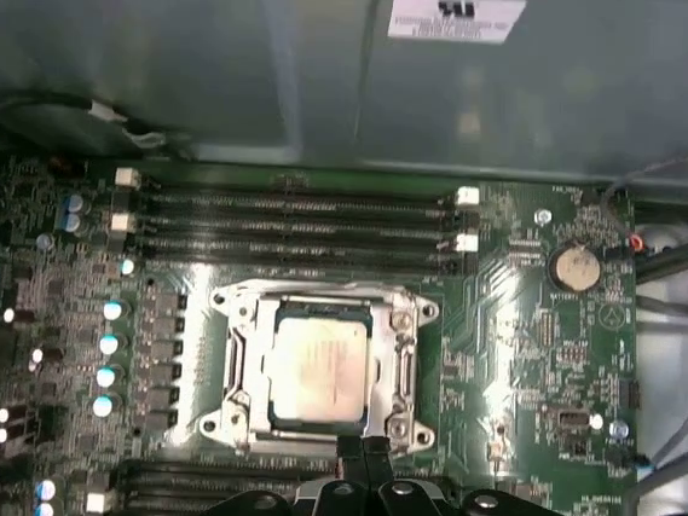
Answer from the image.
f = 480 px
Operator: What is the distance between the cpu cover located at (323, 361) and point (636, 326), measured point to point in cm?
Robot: 15.5
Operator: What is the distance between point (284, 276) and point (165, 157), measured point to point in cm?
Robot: 7.8
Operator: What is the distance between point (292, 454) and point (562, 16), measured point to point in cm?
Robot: 18.4
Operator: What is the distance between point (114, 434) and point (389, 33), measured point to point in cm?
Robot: 19.3
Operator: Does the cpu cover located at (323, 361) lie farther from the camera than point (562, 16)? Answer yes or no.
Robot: Yes
